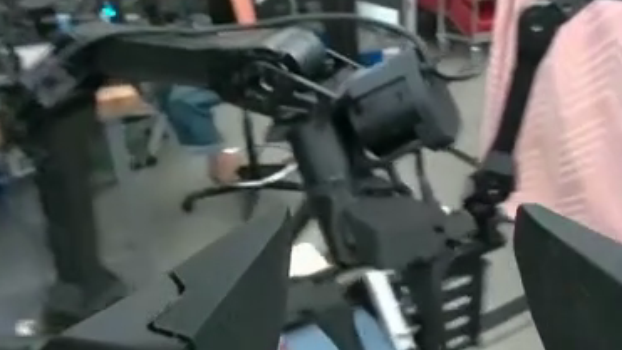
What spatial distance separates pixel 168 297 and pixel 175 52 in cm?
42.1

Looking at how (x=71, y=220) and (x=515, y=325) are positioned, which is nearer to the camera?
(x=71, y=220)

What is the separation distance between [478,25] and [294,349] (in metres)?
4.899

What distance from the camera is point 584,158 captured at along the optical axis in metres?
2.126

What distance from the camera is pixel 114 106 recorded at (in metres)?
1.867

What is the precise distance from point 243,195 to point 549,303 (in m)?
2.788

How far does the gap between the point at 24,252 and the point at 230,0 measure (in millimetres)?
1241

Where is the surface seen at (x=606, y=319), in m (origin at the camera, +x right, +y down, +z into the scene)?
(0.041, 0.020, 0.073)

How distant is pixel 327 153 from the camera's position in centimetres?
42.9

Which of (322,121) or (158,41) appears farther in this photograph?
(158,41)

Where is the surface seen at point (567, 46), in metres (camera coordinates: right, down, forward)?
(1.033, -0.519, 2.077)

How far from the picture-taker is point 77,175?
0.575 meters

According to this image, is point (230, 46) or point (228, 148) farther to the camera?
point (228, 148)

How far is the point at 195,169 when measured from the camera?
317.8cm

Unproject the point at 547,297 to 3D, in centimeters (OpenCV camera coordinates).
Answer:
(4.0, 2.1, 9.1)

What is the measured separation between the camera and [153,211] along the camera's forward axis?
9.149ft

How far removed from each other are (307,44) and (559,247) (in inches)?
14.56

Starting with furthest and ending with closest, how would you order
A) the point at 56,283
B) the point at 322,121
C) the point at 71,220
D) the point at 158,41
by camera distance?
the point at 56,283, the point at 71,220, the point at 158,41, the point at 322,121

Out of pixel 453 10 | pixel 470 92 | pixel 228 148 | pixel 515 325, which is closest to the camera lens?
pixel 515 325

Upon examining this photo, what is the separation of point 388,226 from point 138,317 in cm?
34.2

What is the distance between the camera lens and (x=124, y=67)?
495mm

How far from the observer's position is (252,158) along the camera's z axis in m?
2.843

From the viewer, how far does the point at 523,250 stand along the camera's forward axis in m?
0.100
